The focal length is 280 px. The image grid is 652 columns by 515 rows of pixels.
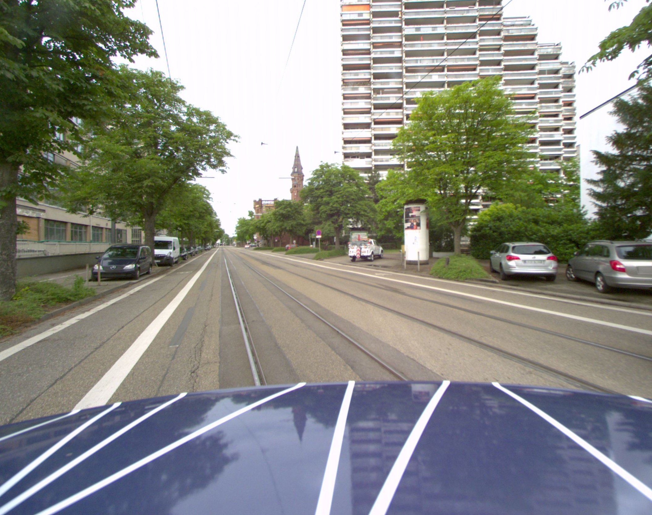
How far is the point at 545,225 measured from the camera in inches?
576

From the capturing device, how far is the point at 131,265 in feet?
47.8

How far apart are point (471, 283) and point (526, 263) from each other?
6.54 feet

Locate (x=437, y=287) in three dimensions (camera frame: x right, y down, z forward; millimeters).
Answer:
(4033, 1077, 9781)

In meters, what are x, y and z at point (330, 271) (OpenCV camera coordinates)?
(0.36, 0.80, 16.46)

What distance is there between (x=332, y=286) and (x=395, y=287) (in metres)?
2.41

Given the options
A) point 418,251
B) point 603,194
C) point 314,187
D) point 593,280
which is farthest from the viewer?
point 314,187

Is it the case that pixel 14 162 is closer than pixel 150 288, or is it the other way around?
pixel 14 162

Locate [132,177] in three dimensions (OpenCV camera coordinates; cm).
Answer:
(-1101, -465, 1706)

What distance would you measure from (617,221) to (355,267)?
14.0 m

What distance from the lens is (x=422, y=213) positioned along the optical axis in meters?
16.9

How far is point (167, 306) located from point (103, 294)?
4189mm

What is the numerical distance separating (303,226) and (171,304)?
4885 centimetres

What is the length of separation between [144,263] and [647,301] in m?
20.3

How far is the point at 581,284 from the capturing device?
9321mm

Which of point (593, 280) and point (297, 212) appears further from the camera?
point (297, 212)

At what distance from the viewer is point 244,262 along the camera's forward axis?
25.8 metres

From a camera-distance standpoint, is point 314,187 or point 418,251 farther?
point 314,187

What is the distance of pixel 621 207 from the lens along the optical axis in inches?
433

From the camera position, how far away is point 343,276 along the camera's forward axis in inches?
541

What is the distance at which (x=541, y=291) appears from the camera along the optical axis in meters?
8.57

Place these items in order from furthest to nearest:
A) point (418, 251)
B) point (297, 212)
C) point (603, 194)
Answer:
1. point (297, 212)
2. point (418, 251)
3. point (603, 194)

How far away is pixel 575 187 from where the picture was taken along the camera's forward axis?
129 feet
